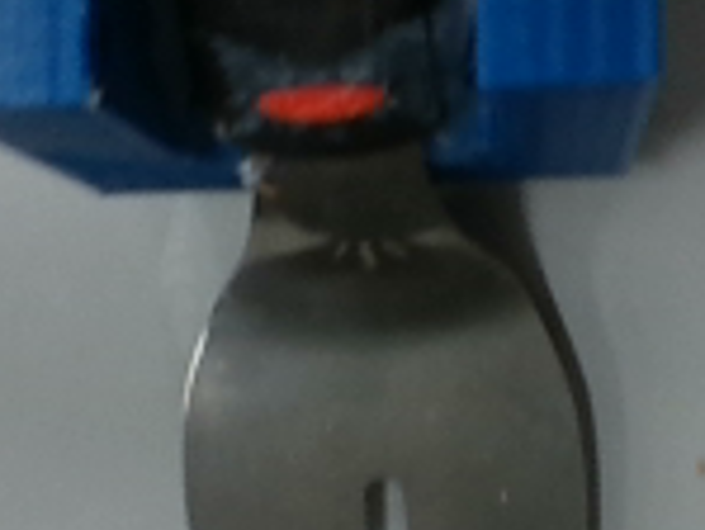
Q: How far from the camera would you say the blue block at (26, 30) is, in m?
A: 0.099 metres
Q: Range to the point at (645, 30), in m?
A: 0.094 metres
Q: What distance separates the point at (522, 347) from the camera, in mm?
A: 144 millimetres
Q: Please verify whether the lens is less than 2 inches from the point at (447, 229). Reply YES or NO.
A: NO
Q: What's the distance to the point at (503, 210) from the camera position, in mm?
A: 147 millimetres
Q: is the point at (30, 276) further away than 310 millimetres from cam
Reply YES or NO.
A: NO
